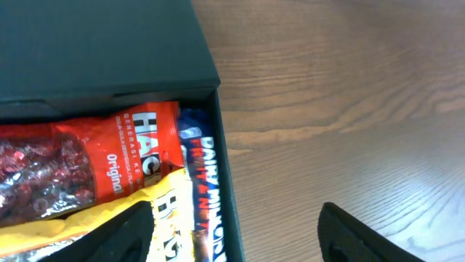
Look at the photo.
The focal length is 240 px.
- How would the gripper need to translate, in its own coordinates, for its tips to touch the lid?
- Left: 9.9 cm; up: 5.1 cm; forward: 11.7 cm.
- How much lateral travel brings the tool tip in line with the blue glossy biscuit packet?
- Left: 3.2 cm.
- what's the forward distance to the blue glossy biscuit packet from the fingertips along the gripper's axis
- 10.4 cm.
